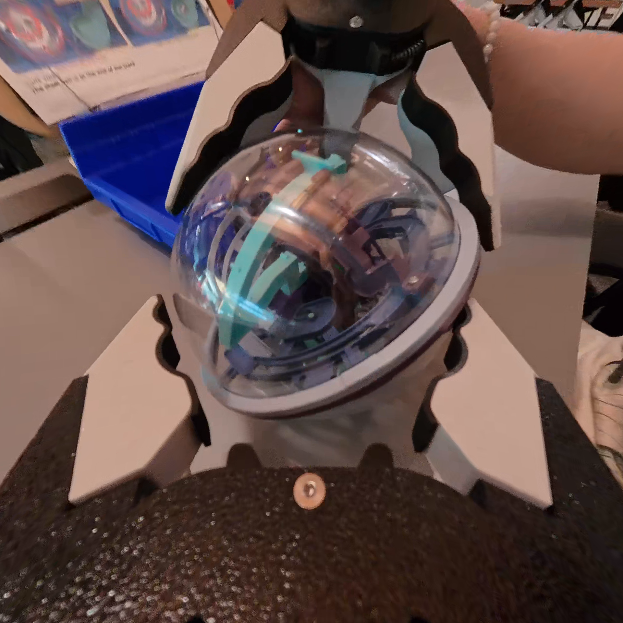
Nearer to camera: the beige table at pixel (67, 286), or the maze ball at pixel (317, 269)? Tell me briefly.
The maze ball is closest.
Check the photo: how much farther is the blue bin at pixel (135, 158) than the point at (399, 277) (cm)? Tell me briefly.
23.2 cm farther.
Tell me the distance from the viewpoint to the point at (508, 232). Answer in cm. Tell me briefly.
The point at (508, 232) sits about 31.0 cm away.
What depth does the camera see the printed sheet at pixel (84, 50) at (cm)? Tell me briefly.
Looks like 28.7 cm.
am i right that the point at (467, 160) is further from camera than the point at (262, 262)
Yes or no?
yes
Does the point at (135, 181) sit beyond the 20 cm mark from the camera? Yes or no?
yes
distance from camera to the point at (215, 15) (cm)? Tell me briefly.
I'd estimate 37.5 cm.
